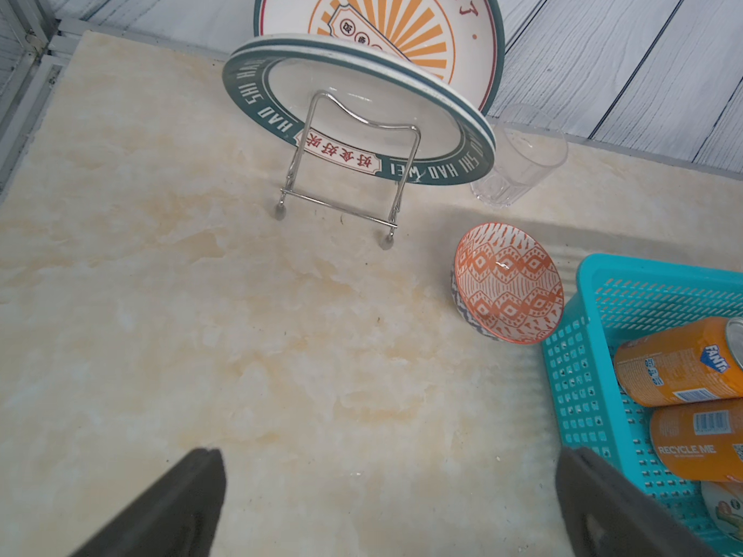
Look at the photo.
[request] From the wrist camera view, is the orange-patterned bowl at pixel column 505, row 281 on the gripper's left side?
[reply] No.
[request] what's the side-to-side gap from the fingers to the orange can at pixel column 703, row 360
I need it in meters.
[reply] 0.28 m to the right.
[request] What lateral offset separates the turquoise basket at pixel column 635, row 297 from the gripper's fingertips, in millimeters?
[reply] 252 mm to the right.
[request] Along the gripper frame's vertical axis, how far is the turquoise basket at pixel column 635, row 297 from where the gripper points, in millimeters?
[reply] 112 mm down.
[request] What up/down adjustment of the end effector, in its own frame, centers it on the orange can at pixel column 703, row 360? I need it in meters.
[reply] 0.13 m down.
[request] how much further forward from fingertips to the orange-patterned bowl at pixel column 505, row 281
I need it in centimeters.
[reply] 27 cm.
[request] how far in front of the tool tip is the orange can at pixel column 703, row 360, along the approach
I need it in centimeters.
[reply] 17 cm.
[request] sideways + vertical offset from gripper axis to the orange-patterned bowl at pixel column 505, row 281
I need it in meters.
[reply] 0.14 m to the right, then 0.11 m down.
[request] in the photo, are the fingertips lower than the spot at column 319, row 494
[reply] No.
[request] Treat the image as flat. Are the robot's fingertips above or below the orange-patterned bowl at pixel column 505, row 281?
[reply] Below.
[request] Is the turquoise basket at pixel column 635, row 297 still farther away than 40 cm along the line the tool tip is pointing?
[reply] No.
